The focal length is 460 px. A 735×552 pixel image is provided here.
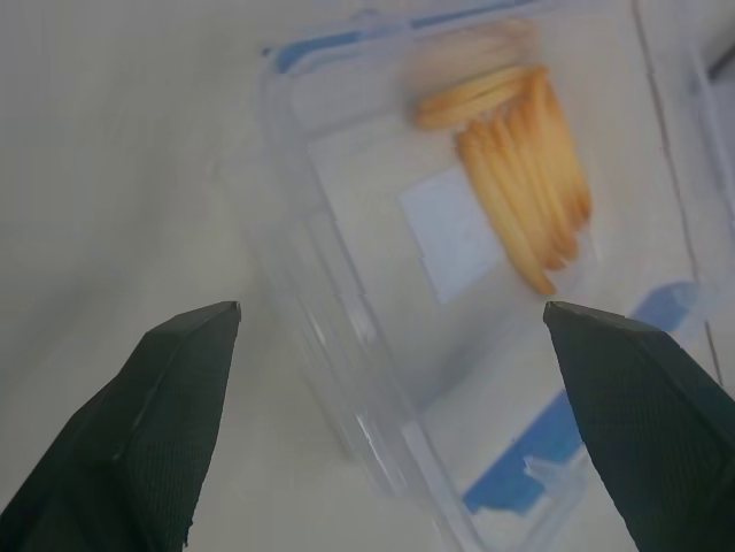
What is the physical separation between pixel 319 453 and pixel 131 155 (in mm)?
93

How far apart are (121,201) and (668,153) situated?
0.814 ft

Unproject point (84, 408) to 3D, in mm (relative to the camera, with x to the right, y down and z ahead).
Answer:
(-39, 18, 61)

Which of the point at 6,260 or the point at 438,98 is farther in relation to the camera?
the point at 438,98

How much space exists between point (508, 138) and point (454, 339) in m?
0.08

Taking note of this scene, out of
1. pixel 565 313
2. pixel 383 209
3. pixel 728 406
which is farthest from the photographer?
pixel 383 209

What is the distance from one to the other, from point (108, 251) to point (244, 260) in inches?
1.28

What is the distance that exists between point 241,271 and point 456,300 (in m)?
0.08

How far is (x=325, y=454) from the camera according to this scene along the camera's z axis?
5.07 inches

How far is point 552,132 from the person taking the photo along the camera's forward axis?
0.615ft

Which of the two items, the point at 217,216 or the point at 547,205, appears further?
the point at 547,205

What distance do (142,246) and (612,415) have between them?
0.11 meters

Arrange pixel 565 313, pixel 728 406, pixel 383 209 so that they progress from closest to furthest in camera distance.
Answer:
pixel 728 406 → pixel 565 313 → pixel 383 209

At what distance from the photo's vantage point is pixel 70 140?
0.343ft

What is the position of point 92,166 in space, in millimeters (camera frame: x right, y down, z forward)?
(-65, -27, 106)

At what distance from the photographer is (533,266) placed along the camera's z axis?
18.2cm

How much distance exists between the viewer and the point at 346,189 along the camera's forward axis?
143mm

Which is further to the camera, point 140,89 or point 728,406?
point 140,89

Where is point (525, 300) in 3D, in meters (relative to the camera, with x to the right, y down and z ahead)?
(0.062, 0.009, 0.179)

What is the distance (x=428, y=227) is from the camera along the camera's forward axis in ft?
0.52

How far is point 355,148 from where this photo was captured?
146 mm

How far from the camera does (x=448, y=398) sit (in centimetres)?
15.6

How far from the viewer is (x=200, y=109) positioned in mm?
120
